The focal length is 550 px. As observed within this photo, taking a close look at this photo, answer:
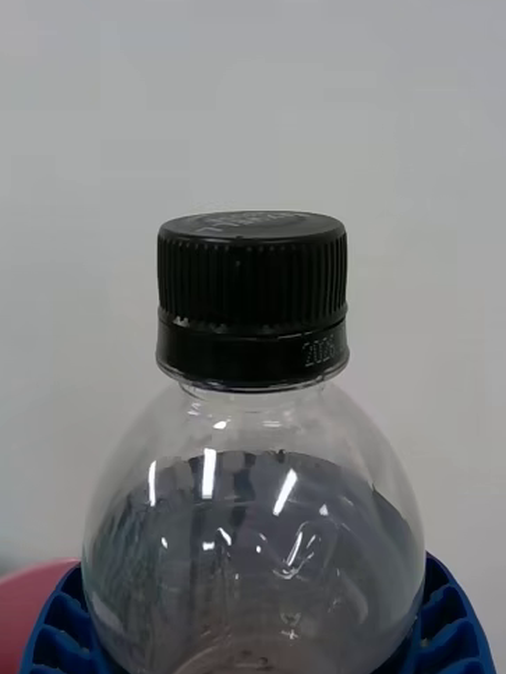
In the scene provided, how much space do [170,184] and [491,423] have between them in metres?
0.21

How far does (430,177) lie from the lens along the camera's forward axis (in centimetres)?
26.5

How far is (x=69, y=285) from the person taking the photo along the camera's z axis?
1.133ft

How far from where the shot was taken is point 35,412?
379 millimetres

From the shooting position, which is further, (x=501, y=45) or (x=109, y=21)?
(x=109, y=21)

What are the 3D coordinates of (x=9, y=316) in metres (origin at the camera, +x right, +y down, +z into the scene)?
(-0.164, -0.014, 0.368)

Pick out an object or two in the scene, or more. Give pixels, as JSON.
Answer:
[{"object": "bottle", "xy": [254, 547]}]

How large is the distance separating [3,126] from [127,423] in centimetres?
19.5

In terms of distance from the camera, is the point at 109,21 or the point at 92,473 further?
the point at 92,473

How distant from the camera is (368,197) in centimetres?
27.6

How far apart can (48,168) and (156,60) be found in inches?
3.57

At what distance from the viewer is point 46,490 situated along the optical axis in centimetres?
39.2

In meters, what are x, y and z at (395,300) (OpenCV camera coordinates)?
(0.072, -0.018, 0.279)

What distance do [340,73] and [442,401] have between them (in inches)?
6.67

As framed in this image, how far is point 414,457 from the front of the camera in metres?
0.29

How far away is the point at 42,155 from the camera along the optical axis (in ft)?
1.09

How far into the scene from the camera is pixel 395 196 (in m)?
0.27

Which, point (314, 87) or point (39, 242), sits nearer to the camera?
point (314, 87)
